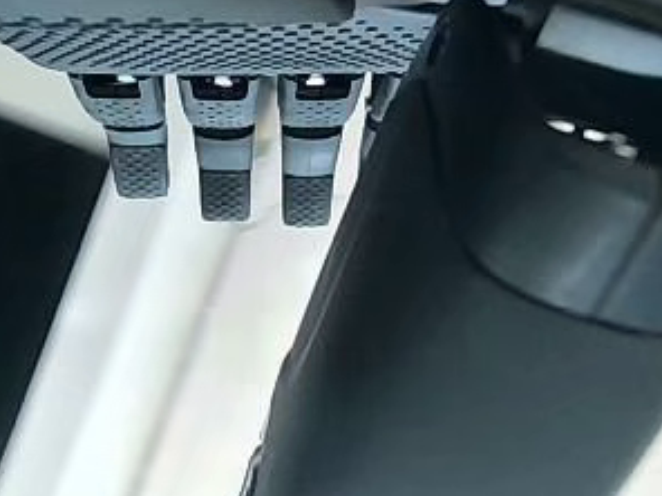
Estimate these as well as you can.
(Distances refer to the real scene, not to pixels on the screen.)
What is the Euclidean distance between the spot at (428, 101) and the spot at (365, 374)? A rough figure will do. 0.03 m
what's the real distance the spot at (526, 72) to the spot at (379, 41)
A rough figure will do. 0.05 m
What distance separates the spot at (379, 41) from the camera? A rough figure will do. 0.10 m
depth from camera for the spot at (613, 101)
A rough figure will do. 0.06 m
What's the distance between the spot at (222, 193) and the spot at (455, 193)? A rough figure will do. 0.14 m
Between the spot at (222, 193) and the spot at (526, 72), which is at greater depth? the spot at (222, 193)
